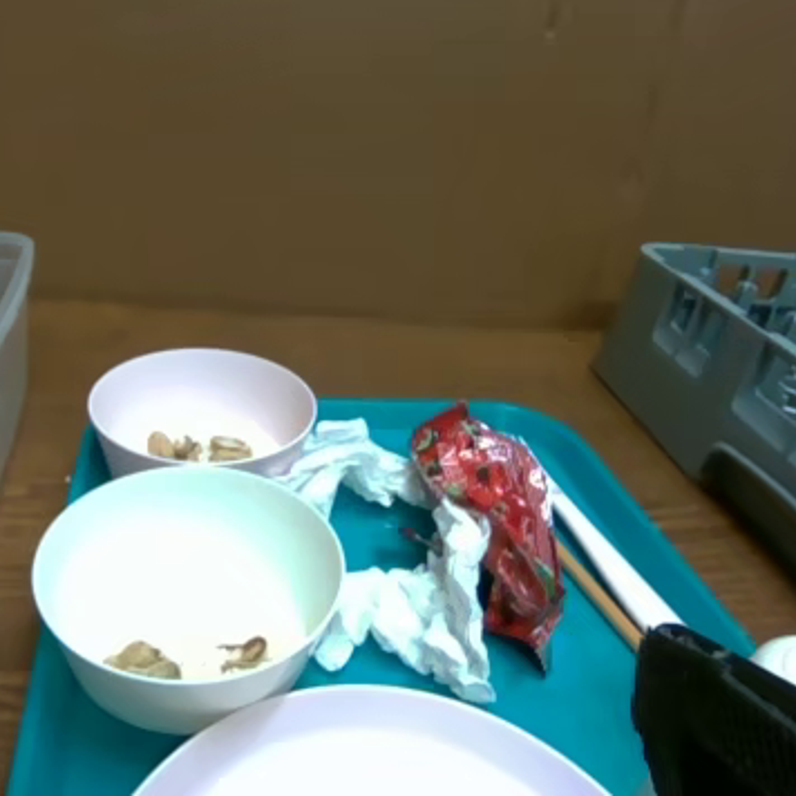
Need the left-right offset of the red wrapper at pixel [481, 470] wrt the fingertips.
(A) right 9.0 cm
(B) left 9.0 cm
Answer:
(A)
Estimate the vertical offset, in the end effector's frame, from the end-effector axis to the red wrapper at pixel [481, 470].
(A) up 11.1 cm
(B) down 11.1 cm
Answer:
(B)
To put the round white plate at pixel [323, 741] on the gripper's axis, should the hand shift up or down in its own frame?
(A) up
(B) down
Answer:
(B)
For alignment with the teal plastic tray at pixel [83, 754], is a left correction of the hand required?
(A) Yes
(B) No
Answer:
(A)
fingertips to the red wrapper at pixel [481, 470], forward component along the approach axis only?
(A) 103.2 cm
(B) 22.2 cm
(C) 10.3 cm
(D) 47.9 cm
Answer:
(B)
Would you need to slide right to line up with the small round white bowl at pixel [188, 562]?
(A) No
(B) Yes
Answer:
(A)
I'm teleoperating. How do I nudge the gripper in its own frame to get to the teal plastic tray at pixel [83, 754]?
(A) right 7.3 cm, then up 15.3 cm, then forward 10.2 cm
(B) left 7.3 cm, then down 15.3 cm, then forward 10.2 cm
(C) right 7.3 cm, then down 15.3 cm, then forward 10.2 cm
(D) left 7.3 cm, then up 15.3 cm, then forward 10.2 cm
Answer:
(B)
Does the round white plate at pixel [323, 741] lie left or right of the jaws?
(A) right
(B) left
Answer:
(A)
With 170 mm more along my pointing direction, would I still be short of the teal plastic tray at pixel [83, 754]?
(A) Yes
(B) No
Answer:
(B)
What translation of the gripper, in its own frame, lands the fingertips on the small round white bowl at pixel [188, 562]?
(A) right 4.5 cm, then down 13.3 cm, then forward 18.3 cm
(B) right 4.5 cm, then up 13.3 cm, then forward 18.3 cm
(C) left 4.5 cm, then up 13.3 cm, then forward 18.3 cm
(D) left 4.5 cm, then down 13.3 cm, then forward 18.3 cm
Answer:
(D)
